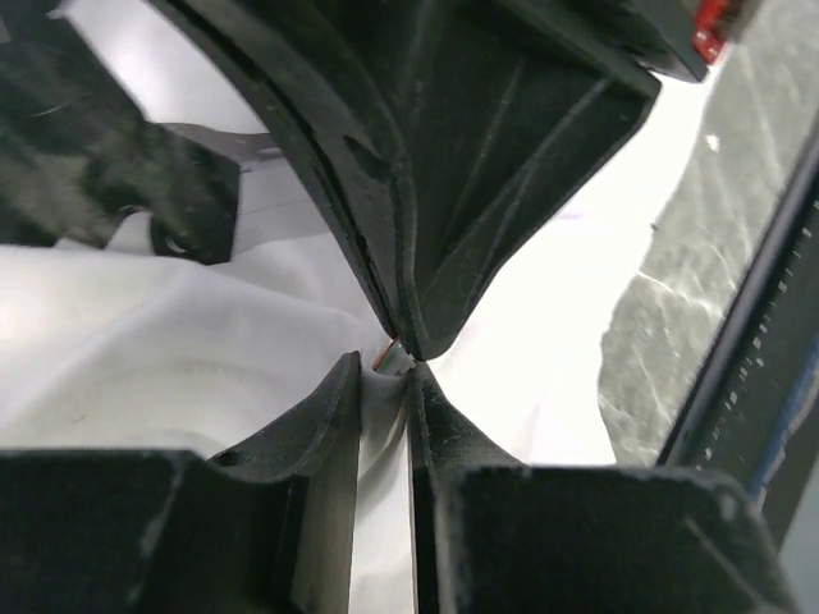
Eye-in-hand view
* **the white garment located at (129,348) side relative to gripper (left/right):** Left.
